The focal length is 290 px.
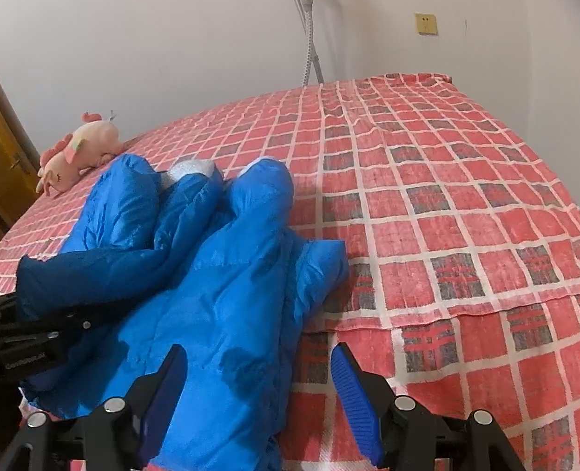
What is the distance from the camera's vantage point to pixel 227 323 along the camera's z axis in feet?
0.497

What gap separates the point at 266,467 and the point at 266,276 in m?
0.115

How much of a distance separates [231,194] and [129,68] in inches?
51.79

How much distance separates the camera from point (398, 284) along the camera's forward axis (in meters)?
0.209

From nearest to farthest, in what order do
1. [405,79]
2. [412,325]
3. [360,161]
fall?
[412,325]
[360,161]
[405,79]

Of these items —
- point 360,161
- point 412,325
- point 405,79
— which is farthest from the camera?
point 405,79

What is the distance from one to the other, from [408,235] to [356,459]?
0.188 m

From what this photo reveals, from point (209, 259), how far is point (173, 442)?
126mm

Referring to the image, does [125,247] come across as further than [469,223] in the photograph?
No

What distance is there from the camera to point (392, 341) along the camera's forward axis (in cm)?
17.5

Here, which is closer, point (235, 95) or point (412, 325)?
point (412, 325)

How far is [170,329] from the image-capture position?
15.8 centimetres

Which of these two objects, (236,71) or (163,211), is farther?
(236,71)

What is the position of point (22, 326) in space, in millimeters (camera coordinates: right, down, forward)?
(-155, 47, 105)

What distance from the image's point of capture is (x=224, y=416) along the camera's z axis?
0.115 metres

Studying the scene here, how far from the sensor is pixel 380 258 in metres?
0.232

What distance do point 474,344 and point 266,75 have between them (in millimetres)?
1194

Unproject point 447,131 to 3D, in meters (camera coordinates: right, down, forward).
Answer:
(0.252, -0.173, 0.387)

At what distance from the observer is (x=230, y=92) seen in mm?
1132

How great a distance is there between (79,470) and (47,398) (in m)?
0.067

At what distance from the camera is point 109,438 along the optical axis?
0.046 meters

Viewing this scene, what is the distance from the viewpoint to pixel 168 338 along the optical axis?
6.04 inches

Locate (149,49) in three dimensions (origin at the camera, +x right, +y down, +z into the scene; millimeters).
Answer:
(-596, -880, 989)
